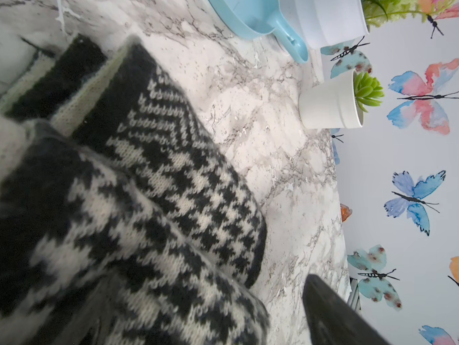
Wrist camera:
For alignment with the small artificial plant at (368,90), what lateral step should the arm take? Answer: Something like 0.261 meters right.
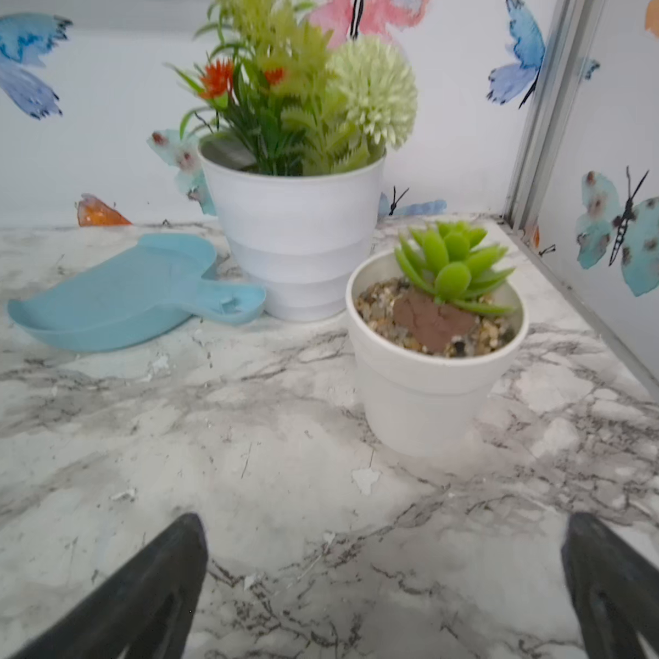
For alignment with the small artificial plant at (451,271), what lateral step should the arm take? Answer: Something like 0.032 meters right.
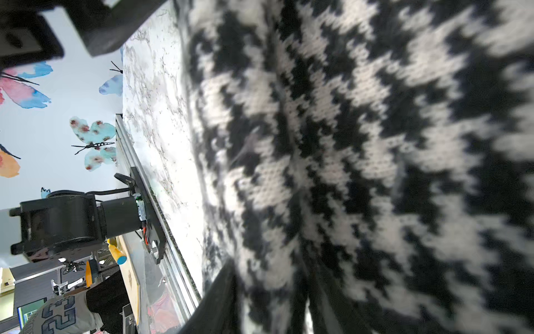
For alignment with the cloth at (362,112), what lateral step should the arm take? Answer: Something like 0.037 meters right.
